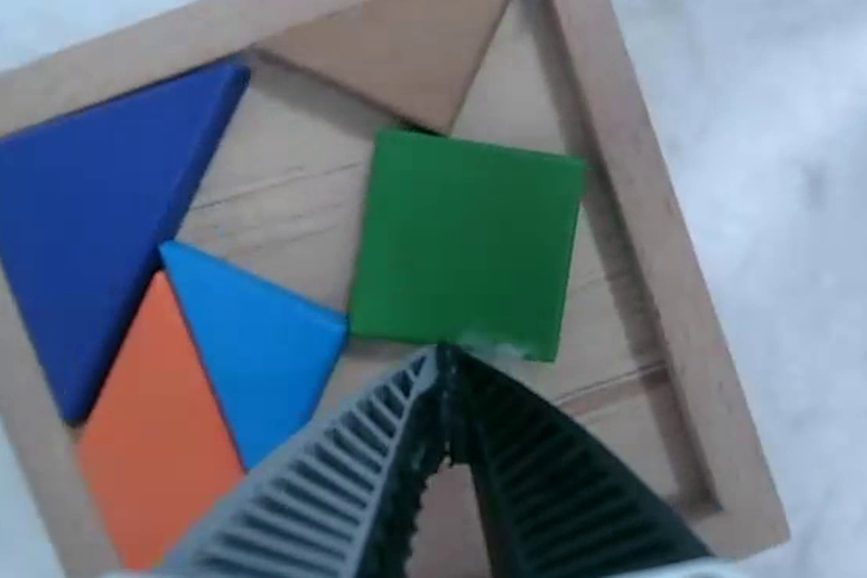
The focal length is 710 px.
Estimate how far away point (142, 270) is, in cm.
10.7
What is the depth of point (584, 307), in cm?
11.5
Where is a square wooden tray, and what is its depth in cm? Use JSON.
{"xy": [628, 151], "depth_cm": 10.8}
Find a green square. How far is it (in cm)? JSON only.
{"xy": [464, 245], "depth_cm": 10.9}
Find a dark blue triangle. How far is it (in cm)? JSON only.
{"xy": [89, 206], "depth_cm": 10.5}
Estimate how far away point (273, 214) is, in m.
0.113
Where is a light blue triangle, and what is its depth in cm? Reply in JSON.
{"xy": [262, 337], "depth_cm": 10.8}
